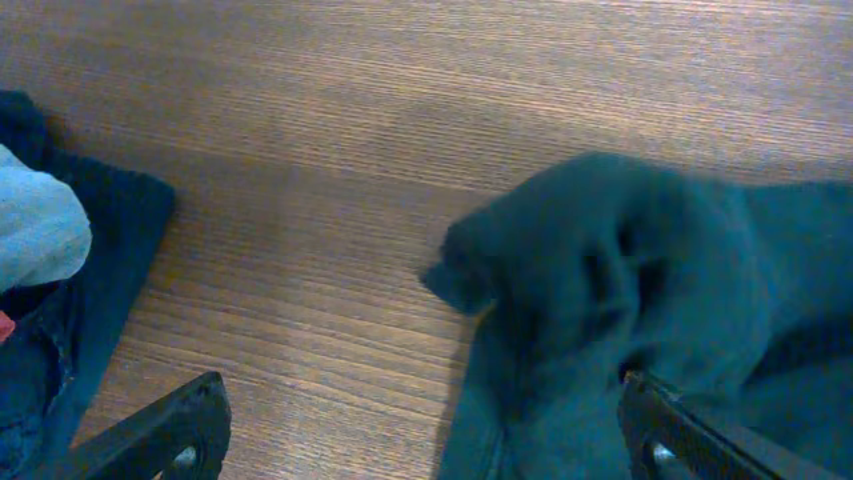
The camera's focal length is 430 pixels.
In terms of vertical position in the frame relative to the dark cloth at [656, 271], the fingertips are further down.
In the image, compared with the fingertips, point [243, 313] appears higher.
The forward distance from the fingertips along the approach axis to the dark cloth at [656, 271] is 9 cm.
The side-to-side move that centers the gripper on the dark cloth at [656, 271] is 10 cm right.
